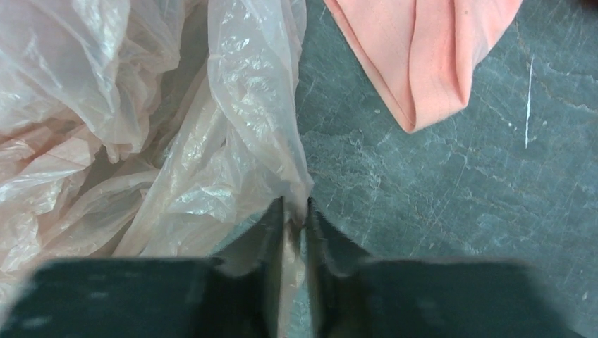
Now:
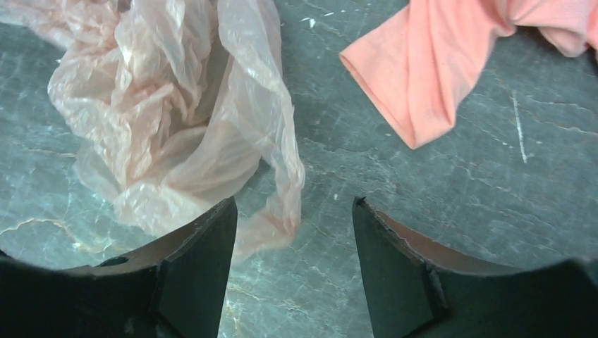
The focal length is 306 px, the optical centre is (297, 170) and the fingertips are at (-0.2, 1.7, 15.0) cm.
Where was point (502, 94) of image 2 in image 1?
[519, 59]
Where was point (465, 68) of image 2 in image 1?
[489, 21]
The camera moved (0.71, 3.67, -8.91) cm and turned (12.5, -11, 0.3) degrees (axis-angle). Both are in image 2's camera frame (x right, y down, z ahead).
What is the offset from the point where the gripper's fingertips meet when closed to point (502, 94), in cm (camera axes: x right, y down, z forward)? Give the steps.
Same point in image 1: (519, 59)
Lens distortion: small
Corrected for the turn = (519, 59) rotated by (-12.5, 11, -0.3) degrees = (606, 116)
Disparity in x = 606 - 502 = 104 px
Pixels from centre = 606 - 297 = 309 px
Depth = (focal length × move right - pixels from centre × move ahead) / disparity = (306 × 0.71 - 309 × (-8.91)) / 104 = (217.26 - (-2753.19)) / 104 = 2970.45 / 104 = 28.6 cm
Right of the camera ≈ 19.4 cm
Down from the camera ≈ -7.2 cm
Offset = (right, down, depth) - fingertips = (19.4, -7.2, 28.6) - (-0.2, 1.7, 15.0) = (19.6, -8.9, 13.6) cm
Between the fingers? no
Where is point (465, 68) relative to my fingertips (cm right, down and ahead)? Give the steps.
Same point in image 1: (489, 21)
Lens distortion: small
Corrected for the turn = (489, 21) rotated by (-12.5, 11, -0.3) degrees = (560, 80)
Disparity in x = 560 - 465 = 95 px
Pixels from centre = 560 - 297 = 263 px
Depth = (focal length × move right - pixels from centre × move ahead) / disparity = (306 × 0.71 - 263 × (-8.91)) / 95 = (217.26 - (-2343.33)) / 95 = 2560.59 / 95 = 27.0 cm
Right of the camera = (x - centre x) × depth / focal length = (465 - 297) × 27.0 / 306 = 14.8 cm
Down from the camera = (y - centre y) × depth / focal length = (68 - 170) × 27.0 / 306 = -9.0 cm
Offset = (right, down, depth) - fingertips = (14.8, -9.0, 27.0) - (-0.2, 1.7, 15.0) = (15.0, -10.7, 12.0) cm
Between the fingers? no
